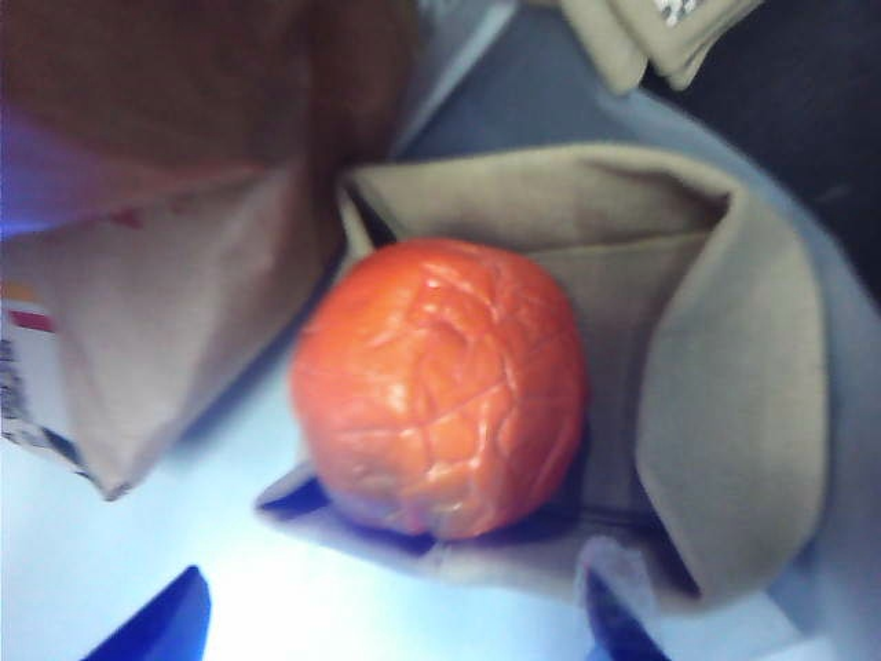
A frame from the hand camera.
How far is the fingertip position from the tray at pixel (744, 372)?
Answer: Roughly 10.0 centimeters
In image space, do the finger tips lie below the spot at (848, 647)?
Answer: No
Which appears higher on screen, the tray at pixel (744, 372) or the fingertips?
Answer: The tray at pixel (744, 372)
